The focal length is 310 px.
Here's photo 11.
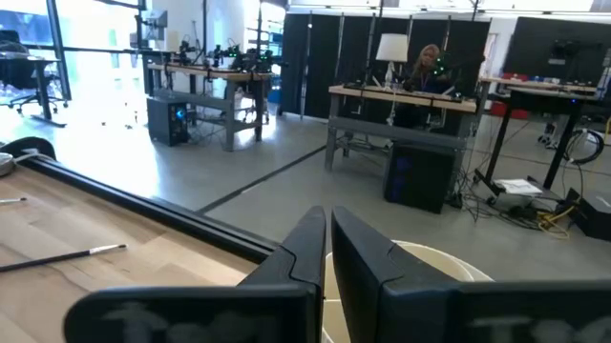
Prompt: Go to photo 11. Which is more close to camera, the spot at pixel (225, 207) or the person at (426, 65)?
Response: The spot at pixel (225, 207)

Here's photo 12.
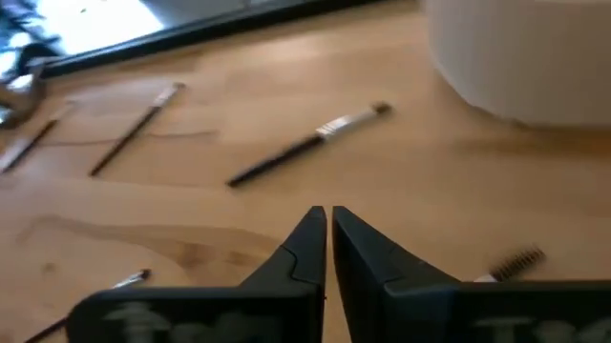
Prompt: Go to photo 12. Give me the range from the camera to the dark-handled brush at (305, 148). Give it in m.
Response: Approximately 0.22 m

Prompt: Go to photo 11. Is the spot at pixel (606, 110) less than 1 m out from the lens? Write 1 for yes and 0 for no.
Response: 0

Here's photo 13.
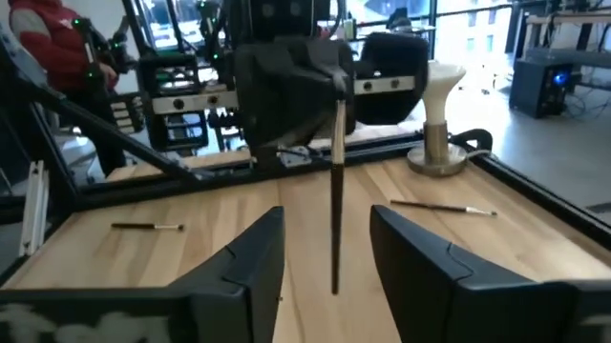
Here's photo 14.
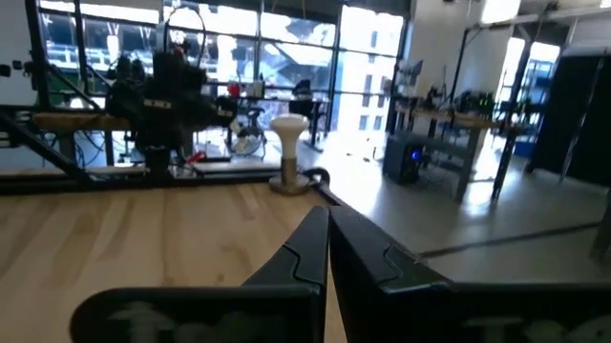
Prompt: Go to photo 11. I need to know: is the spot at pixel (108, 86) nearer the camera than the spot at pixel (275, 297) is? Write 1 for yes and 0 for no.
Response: 0

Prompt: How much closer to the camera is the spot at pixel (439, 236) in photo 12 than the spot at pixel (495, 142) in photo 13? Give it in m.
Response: 2.34 m

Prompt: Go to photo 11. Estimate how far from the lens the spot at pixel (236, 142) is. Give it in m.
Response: Approximately 3.71 m

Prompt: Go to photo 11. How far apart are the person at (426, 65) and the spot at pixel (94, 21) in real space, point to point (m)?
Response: Approximately 4.41 m

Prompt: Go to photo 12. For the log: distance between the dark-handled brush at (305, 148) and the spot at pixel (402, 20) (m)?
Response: Approximately 0.13 m

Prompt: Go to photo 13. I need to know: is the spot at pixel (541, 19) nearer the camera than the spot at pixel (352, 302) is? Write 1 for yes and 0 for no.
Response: 0

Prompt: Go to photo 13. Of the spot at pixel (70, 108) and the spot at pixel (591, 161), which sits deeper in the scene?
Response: The spot at pixel (591, 161)

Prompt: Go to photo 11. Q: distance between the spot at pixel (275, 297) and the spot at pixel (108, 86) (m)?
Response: Approximately 5.48 m

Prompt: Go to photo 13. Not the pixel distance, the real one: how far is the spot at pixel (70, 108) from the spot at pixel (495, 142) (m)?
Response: Approximately 2.79 m

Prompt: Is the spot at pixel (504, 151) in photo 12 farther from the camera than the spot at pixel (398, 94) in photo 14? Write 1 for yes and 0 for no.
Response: 0

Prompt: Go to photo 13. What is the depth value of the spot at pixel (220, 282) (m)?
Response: Approximately 0.06 m

